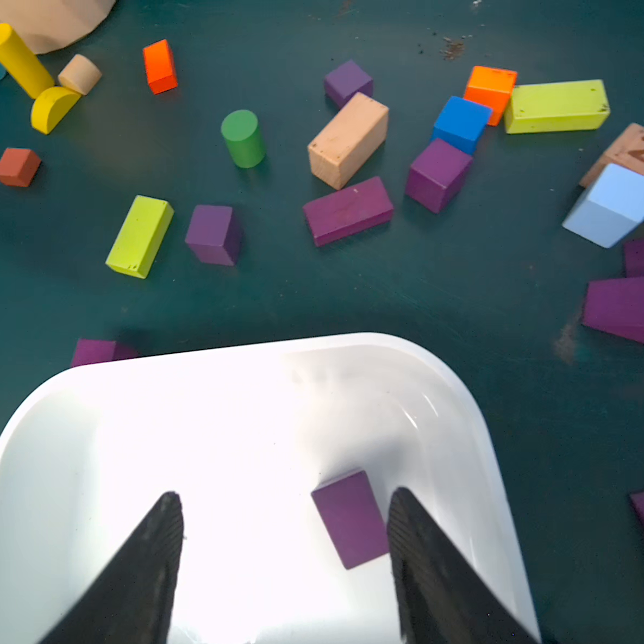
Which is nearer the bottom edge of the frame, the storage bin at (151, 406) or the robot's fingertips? the robot's fingertips
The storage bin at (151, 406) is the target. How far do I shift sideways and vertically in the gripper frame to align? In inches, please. 3.4 in to the left; 3.0 in down
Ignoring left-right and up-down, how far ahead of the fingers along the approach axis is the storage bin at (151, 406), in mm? about 131 mm
